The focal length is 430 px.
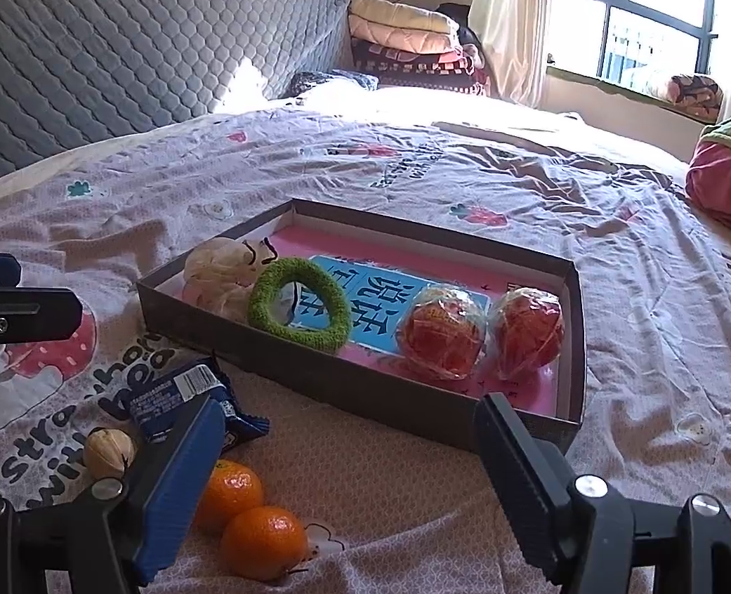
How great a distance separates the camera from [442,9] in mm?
2312

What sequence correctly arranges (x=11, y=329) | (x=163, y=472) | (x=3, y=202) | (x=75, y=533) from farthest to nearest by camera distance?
(x=3, y=202) → (x=11, y=329) → (x=163, y=472) → (x=75, y=533)

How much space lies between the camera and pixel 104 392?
22.1 centimetres

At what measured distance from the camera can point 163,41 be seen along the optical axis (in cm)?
81.2

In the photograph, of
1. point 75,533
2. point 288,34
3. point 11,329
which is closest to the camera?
point 75,533

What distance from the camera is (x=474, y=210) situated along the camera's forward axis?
0.548 meters

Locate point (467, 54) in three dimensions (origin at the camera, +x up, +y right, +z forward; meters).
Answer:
(1.182, 0.508, 1.832)

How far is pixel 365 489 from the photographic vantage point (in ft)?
0.658

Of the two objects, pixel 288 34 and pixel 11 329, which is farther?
pixel 288 34

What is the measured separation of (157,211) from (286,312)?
260 mm

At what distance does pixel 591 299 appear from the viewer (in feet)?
1.248

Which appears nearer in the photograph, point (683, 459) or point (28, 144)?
point (683, 459)

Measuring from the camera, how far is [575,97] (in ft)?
7.833

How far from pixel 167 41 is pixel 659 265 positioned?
1.089m

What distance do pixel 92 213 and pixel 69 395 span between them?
0.306 meters

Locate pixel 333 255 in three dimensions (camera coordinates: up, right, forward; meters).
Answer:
(0.039, -0.031, 0.413)

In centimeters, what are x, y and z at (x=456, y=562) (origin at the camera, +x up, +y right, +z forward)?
(-12.2, 4.3, 16.8)

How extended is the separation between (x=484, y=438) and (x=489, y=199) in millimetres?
525

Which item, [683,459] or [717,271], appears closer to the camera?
[683,459]

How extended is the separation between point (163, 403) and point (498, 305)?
0.698 feet

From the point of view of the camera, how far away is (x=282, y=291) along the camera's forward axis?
301 mm

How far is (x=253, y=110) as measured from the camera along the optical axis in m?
0.927

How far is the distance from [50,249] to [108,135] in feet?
1.714
